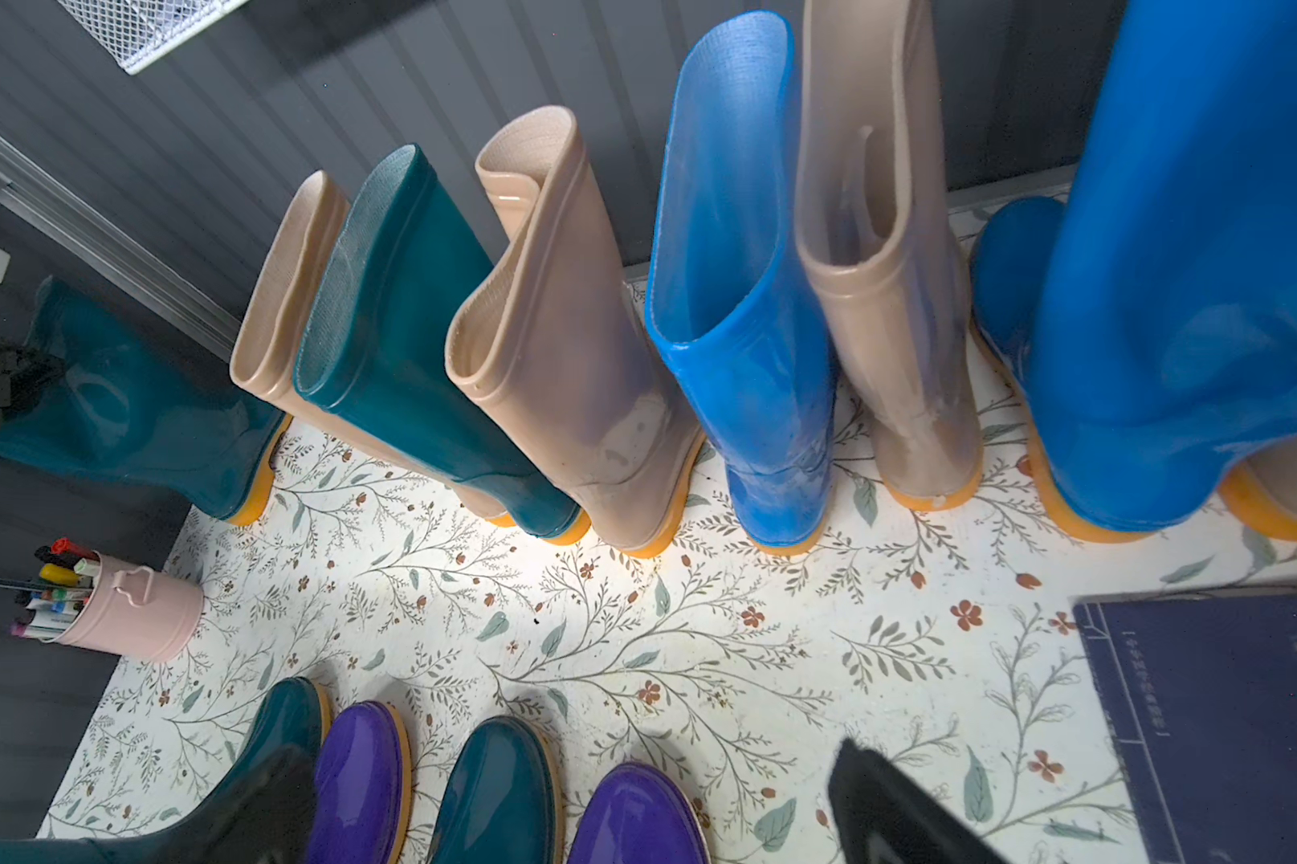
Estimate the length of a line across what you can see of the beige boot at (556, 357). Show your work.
Actual size ≈ 27.4 cm
Edge pixels: (477, 160), (636, 556)
Size in pixels = √((636 - 477)² + (556 - 160)²) = 427 px
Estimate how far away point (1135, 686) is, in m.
0.286
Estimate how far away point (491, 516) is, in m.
0.501
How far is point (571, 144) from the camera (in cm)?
25.4
